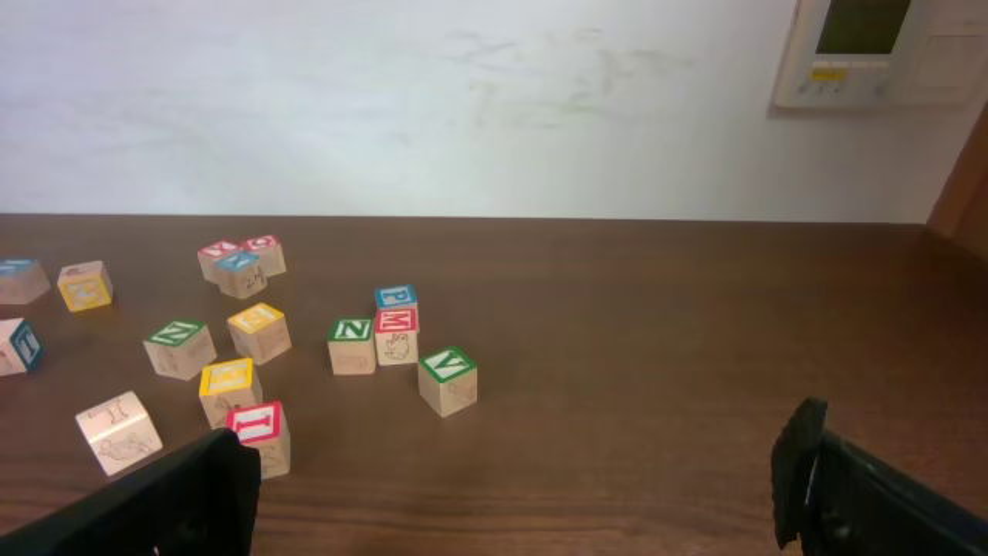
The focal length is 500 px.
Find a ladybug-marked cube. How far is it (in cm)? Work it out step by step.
Position in the image: (179, 346)
Endpoints: (169, 325), (194, 376)
Span in pixels = √((194 - 169)² + (376 - 325)²) = 57 px
Real span ≈ 4.1 cm
Depth = focal length × real span / span in pixels = 500 × 4.1 / 57 = 36.0 cm
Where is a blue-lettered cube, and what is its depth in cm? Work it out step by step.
Position in the image: (238, 272)
Endpoints: (218, 283), (260, 268)
Span in pixels = √((260 - 218)² + (283 - 268)²) = 45 px
Real span ≈ 4.0 cm
Depth = focal length × real span / span in pixels = 500 × 4.0 / 45 = 44.4 cm
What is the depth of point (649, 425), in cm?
33.0
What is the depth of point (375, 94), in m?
0.557
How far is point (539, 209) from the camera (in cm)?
62.7
